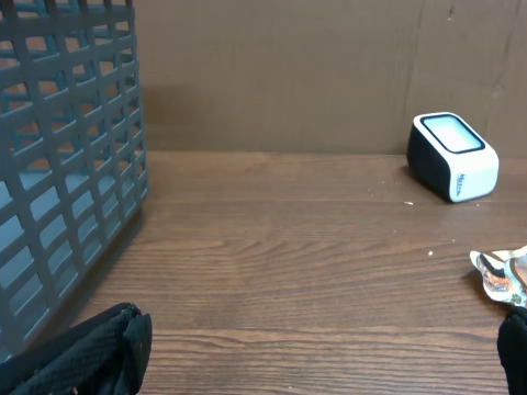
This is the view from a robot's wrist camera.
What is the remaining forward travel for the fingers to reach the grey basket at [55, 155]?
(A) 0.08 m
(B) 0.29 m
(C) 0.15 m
C
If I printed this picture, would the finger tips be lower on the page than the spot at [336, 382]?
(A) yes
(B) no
B
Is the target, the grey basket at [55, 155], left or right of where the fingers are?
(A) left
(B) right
A
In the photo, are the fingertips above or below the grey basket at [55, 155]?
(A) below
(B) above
A
